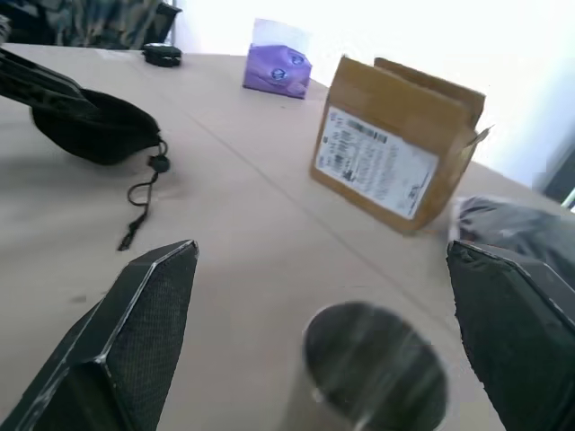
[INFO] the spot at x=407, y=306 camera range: 0.265 m
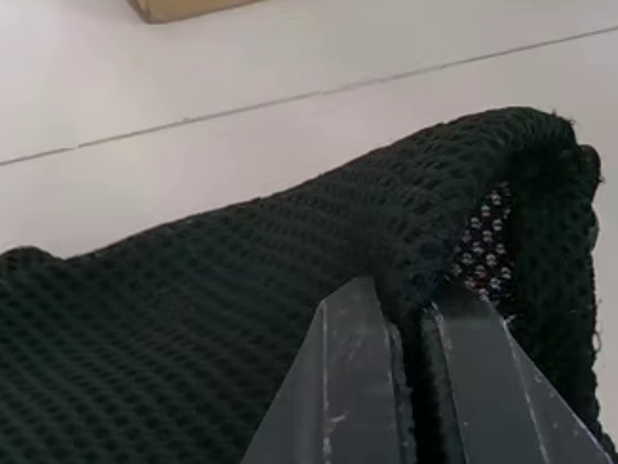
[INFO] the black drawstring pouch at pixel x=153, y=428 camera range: 0.119 m
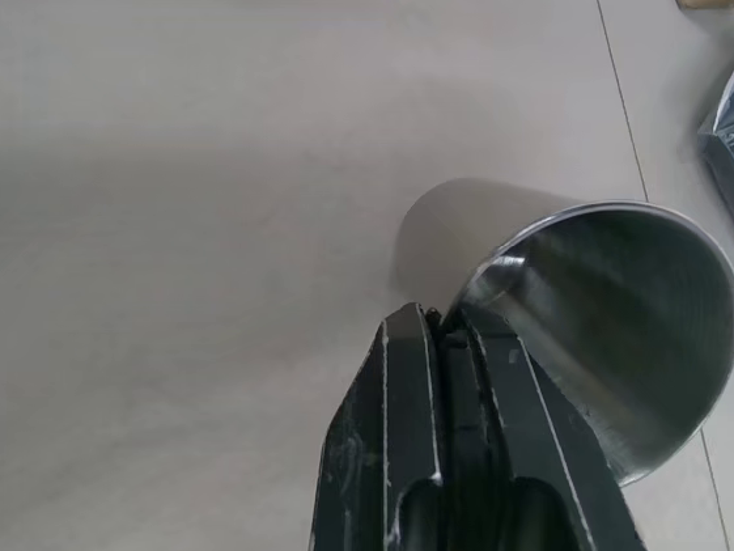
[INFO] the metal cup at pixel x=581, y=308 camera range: 0.129 m
